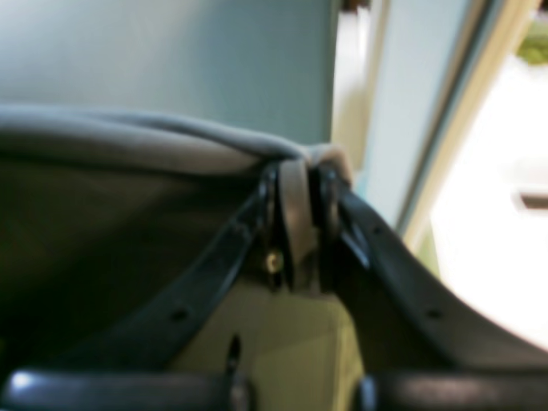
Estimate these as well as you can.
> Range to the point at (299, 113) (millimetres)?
approximately 389 millimeters
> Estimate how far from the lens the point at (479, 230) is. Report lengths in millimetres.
approximately 493 millimeters
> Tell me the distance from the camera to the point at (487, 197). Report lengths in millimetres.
approximately 538 millimeters
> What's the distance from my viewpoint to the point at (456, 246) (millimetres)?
approximately 475 millimeters
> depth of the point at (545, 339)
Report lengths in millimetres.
approximately 368 millimeters
